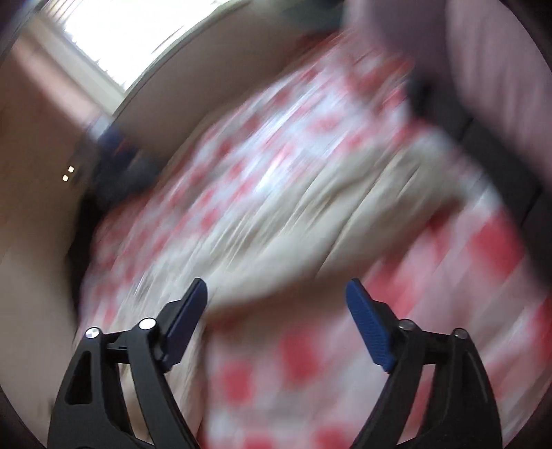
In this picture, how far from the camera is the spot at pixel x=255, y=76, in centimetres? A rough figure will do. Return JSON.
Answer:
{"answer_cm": 80}
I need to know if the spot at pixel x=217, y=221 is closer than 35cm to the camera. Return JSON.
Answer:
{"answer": false}
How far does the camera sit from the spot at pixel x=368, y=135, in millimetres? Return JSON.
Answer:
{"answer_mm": 315}
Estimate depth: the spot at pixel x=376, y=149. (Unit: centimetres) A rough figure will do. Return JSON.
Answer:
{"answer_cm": 29}
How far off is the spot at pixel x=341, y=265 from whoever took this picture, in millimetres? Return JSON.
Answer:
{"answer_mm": 226}
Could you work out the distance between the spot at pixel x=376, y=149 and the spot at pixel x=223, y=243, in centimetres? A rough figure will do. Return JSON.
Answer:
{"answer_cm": 32}
